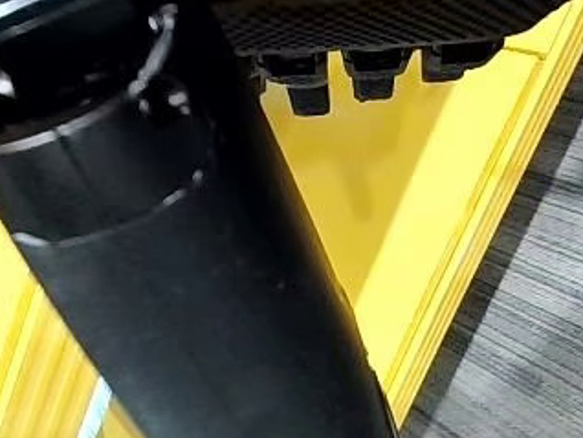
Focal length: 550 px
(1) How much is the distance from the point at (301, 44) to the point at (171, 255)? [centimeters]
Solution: Just about 3.7 cm.
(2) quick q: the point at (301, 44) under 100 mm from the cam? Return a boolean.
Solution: true
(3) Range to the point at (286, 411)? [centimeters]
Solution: Its depth is about 7.7 cm.
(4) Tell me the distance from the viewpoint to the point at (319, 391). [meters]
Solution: Around 0.079 m.
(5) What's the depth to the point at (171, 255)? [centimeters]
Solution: Approximately 6.5 cm.
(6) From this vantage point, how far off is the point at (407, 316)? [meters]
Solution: I'd say 0.579 m.
